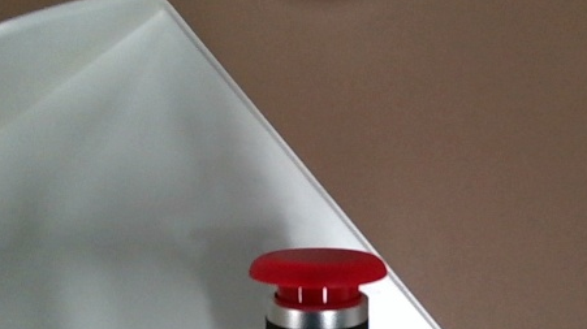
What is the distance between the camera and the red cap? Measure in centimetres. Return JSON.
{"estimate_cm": 13.2}

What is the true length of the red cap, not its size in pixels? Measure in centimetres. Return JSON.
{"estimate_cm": 3.4}

